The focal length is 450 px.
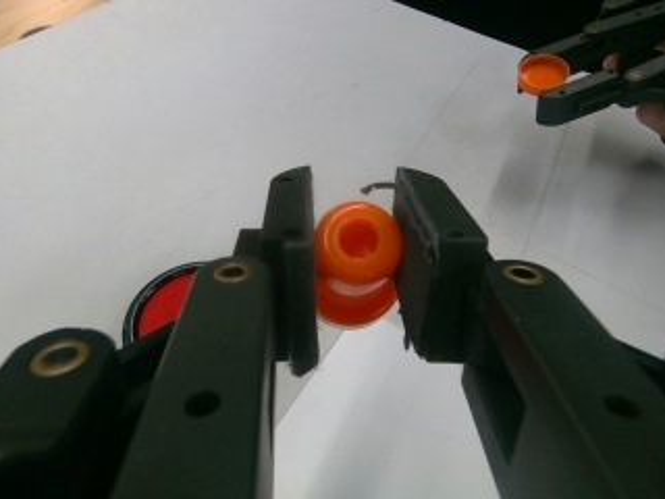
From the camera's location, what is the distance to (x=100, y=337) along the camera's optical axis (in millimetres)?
62

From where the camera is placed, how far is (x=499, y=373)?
77 millimetres

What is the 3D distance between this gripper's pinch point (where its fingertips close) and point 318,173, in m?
0.189

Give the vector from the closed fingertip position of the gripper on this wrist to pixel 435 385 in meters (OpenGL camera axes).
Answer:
(0.046, -0.069, -0.107)

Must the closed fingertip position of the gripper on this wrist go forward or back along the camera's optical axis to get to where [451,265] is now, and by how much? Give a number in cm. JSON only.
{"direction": "back", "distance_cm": 2.5}

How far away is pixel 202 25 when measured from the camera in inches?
14.92

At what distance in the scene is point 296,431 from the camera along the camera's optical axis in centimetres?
19.2

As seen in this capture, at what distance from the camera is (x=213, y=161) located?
0.930 feet

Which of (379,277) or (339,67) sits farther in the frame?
(339,67)

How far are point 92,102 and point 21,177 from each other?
0.077 meters

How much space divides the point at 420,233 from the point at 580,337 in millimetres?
36

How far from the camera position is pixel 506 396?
75 mm

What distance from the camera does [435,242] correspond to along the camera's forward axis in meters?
0.083

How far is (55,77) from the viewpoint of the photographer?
309mm

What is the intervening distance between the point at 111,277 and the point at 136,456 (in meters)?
0.200

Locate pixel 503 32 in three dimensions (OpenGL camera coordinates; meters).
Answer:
(0.191, 0.243, -0.506)

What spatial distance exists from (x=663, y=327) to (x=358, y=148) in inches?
8.32

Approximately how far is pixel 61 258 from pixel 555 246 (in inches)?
11.15

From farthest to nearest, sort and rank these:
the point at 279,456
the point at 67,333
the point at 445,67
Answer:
the point at 445,67, the point at 279,456, the point at 67,333

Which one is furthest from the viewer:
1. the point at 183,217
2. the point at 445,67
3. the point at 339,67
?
the point at 445,67

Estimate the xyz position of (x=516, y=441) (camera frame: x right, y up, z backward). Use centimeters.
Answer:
(2.6, -2.8, -6.5)

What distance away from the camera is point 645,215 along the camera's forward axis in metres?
0.316

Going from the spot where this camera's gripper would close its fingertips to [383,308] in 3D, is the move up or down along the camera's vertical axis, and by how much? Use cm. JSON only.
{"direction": "down", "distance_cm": 1.9}

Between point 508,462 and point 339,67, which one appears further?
point 339,67

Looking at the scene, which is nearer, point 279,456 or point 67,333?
point 67,333

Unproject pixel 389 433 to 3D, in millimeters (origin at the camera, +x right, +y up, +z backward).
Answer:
(25, -81, -198)

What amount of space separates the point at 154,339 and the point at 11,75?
1.075 feet
